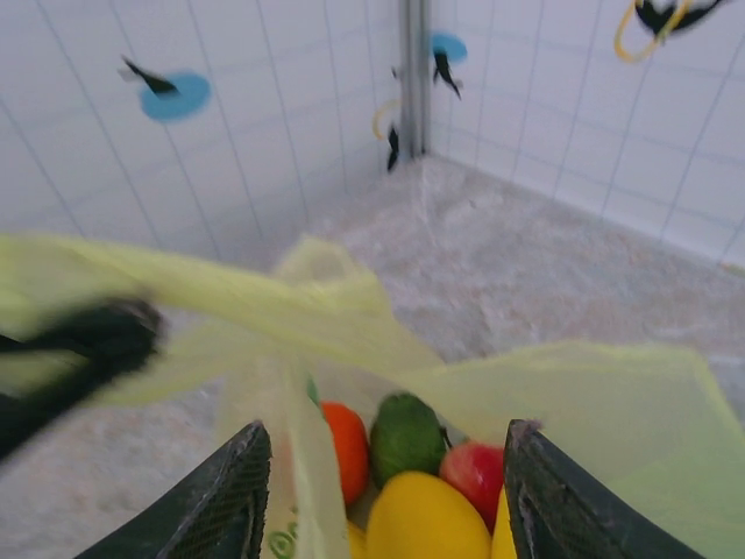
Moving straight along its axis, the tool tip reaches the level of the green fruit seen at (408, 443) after 161mm.
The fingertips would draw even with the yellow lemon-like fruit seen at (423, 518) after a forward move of 98mm.
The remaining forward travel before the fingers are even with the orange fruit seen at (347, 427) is 181mm.
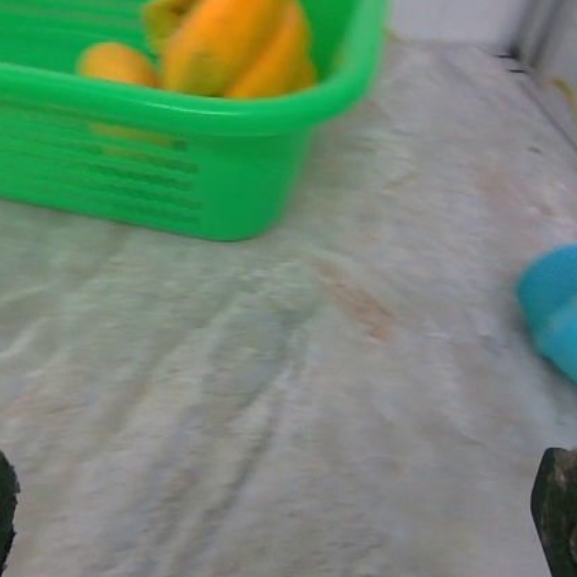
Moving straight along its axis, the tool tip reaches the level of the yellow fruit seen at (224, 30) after 201mm.
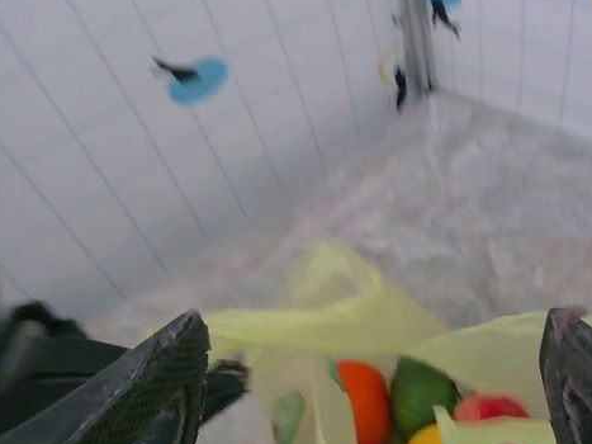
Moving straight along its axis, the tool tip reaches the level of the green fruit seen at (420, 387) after 207mm.
